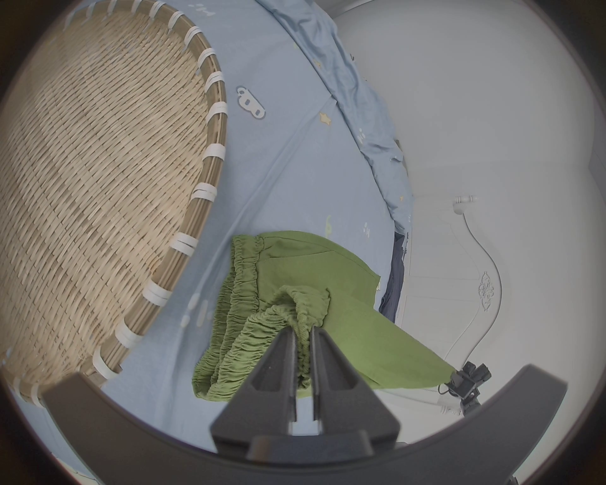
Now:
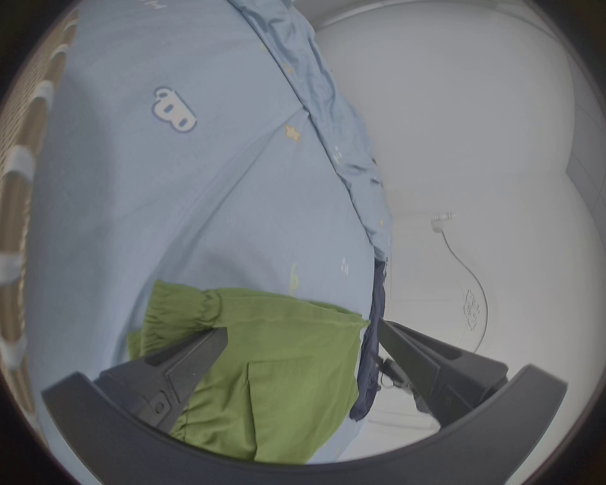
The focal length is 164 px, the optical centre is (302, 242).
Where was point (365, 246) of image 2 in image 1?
[386, 218]
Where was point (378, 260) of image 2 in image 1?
[398, 234]
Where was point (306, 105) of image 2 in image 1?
[334, 94]
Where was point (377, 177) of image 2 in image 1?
[398, 156]
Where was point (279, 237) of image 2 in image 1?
[318, 194]
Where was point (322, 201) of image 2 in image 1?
[348, 173]
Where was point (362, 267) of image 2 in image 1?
[383, 236]
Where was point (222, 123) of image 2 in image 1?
[280, 113]
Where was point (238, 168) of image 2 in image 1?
[292, 144]
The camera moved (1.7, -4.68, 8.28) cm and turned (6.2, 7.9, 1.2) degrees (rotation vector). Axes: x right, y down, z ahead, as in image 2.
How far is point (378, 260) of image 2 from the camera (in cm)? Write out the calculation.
In image 1: (398, 234)
Lens distortion: too large to triangulate
Depth ≈ 71.2 cm
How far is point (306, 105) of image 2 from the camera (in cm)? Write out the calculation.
In image 1: (334, 94)
Lens distortion: too large to triangulate
Depth ≈ 29.1 cm
